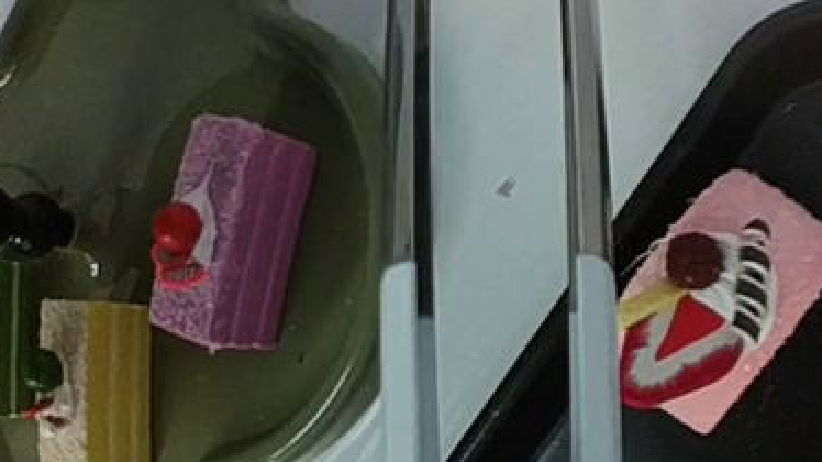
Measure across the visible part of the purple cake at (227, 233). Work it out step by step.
Physical size ~ 6.6 cm
Opposite edges: (202, 347), (252, 121)
Apparent size = sqrt((252 - 202)**2 + (347 - 121)**2) = 231 px
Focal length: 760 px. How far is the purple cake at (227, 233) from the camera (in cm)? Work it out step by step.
Distance = focal length * physical size / apparent size = 760 * 6.6 / 231 = 21.7 cm
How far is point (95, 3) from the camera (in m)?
0.272
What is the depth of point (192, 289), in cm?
20.4
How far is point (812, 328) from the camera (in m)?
0.191
